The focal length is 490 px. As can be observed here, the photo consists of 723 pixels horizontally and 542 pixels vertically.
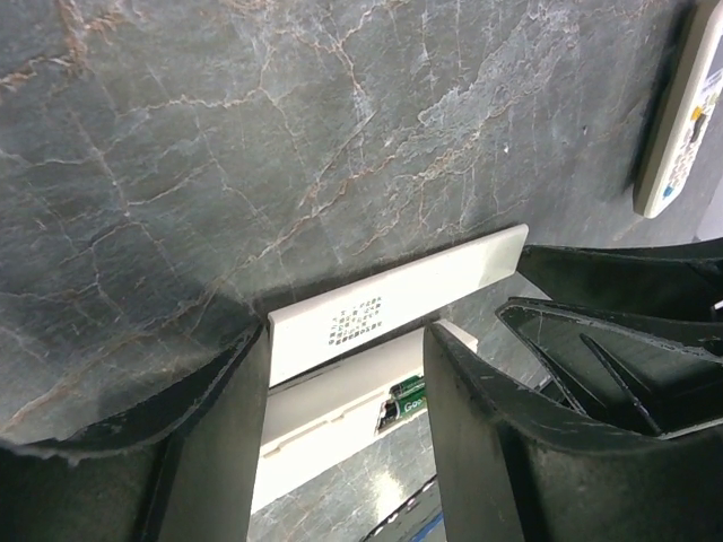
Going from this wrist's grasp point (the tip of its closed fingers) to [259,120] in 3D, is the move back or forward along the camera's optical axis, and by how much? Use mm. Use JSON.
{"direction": "back", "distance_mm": 30}

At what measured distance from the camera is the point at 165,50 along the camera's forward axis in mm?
98

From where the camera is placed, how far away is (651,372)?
0.202 meters

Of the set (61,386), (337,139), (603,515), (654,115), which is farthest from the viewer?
(654,115)

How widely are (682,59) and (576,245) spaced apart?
11.6cm

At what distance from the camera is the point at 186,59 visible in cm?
10.1

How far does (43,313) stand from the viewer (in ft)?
0.341

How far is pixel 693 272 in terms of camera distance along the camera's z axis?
0.221 metres

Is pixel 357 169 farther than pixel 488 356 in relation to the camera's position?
No

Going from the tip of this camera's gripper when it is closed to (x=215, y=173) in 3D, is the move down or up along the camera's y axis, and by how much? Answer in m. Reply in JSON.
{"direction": "up", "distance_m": 0.043}

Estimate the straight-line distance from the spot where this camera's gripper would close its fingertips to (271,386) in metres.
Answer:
0.034

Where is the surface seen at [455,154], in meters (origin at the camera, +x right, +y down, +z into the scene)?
(0.035, -0.043, 0.181)

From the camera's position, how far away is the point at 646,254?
229 millimetres

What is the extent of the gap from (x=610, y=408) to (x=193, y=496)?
20.0cm

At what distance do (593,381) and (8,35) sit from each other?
0.750ft

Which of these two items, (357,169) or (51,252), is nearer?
(51,252)

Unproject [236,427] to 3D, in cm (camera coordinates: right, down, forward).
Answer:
(-2.5, 3.2, 9.9)

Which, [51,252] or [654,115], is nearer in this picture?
[51,252]

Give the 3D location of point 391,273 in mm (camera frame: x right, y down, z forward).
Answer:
(11, 1, 178)

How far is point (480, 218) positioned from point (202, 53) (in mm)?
143

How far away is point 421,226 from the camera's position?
0.187 meters

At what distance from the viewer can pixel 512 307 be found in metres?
0.216

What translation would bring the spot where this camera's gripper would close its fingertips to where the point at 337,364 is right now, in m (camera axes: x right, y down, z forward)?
(-0.004, 0.016, 0.033)

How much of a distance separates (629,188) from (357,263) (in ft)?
0.842

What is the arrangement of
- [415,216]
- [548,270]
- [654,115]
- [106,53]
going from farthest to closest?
[654,115] > [548,270] > [415,216] > [106,53]

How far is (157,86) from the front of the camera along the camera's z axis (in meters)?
0.100

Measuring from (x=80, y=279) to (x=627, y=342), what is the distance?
0.644 ft
